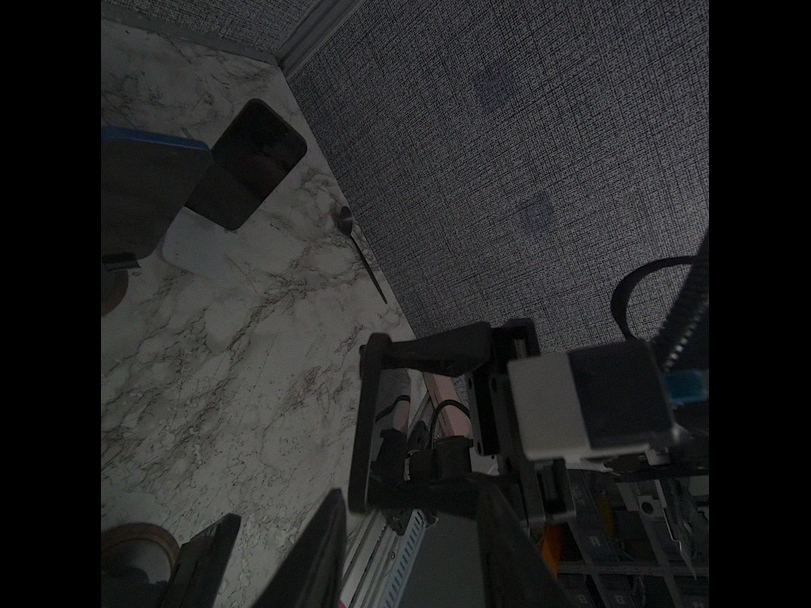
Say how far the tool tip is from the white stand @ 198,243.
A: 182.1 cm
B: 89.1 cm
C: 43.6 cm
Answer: C
